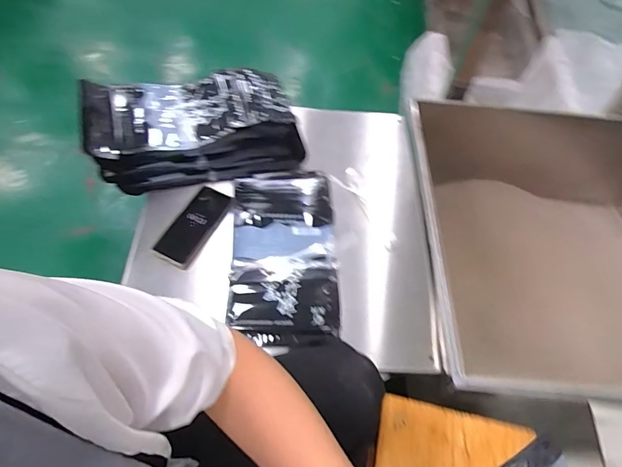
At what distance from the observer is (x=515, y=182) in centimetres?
120.2

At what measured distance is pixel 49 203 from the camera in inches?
44.33

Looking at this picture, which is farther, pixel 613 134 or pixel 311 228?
pixel 613 134

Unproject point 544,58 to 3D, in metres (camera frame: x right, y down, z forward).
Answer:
(0.822, -0.618, 1.402)

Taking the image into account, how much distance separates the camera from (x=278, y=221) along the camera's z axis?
71.9cm

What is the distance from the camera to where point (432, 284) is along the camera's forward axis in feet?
2.264

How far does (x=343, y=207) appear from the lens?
77.3cm

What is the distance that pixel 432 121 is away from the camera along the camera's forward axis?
1051mm

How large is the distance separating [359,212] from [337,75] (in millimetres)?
898

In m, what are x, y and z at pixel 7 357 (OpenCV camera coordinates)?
(-0.139, 0.057, 0.182)

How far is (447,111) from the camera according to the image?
3.374ft

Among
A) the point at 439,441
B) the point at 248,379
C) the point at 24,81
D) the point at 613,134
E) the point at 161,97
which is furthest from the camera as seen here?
the point at 24,81

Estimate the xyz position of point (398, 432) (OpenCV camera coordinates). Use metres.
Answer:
(0.118, 0.268, 0.535)

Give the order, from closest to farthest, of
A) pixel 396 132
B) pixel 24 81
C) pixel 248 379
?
pixel 248 379 → pixel 396 132 → pixel 24 81

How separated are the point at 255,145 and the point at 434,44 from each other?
39.88 inches

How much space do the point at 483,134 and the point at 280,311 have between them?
0.771m

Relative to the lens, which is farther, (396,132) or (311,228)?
(396,132)

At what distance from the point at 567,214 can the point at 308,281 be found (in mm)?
814

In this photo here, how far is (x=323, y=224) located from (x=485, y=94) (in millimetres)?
1148

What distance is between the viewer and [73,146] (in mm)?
1206

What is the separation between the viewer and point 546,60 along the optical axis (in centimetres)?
139.9

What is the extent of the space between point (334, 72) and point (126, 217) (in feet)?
2.943
